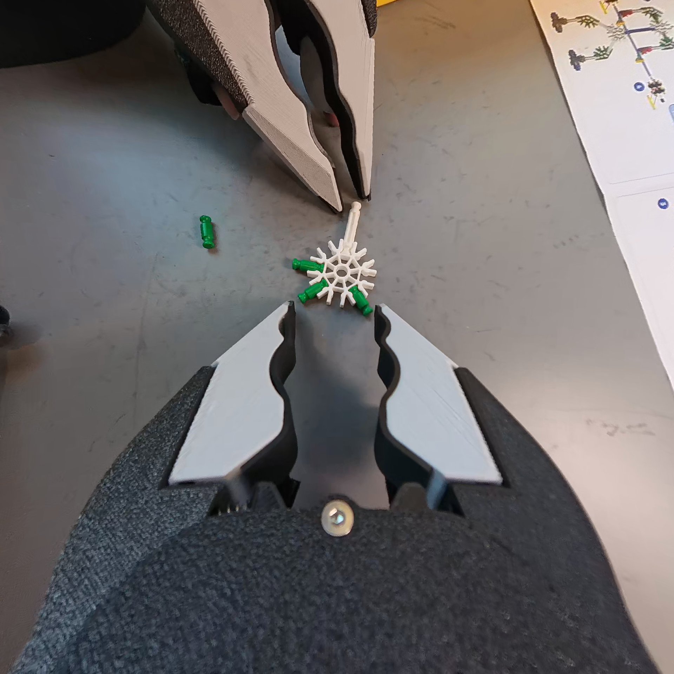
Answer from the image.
Q: Estimate the distance between the camera and the white snowflake-shaped connector at pixel (341, 271).
[A] 0.161 meters
[B] 0.095 meters
A: [A] 0.161 meters
Q: 0.1 meters: is pixel (33, 136) farther than that from the camera?
[A] Yes
[B] No
A: [A] Yes
Q: Depth estimate for the printed instruction sheet at pixel (627, 109), please.
[A] 0.184 meters
[B] 0.087 meters
A: [A] 0.184 meters
Q: Tell me which of pixel (188, 283) and pixel (307, 530) is more distant from the lens.
[A] pixel (307, 530)
[B] pixel (188, 283)
A: [B] pixel (188, 283)
Q: Say the depth of pixel (603, 469).
[A] 0.071 meters
[B] 0.049 meters
[C] 0.103 meters
[D] 0.149 meters
A: [D] 0.149 meters
Q: Let me know the depth of pixel (620, 408).
[A] 0.270 meters
[B] 0.154 meters
A: [B] 0.154 meters
Q: Pixel (104, 397): more than 0.3 meters from the lens or not?
[A] No
[B] Yes
A: [A] No
